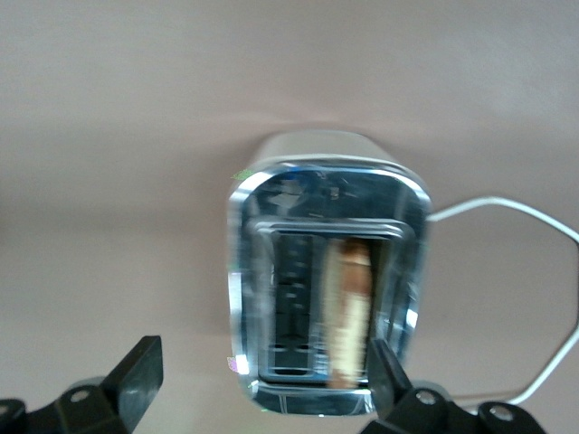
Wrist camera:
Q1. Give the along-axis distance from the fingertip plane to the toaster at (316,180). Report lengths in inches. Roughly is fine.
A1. Estimated 4 inches.

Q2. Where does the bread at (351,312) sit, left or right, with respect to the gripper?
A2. Right.

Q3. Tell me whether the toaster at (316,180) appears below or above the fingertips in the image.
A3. In the image, the toaster at (316,180) is above the fingertips.

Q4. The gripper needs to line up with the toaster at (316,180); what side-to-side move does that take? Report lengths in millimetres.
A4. 29 millimetres to the right or so.

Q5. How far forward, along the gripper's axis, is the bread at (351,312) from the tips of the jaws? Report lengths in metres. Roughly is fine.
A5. 0.12 metres along the approach axis.

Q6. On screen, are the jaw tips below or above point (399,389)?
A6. In the picture, the jaw tips are above point (399,389).

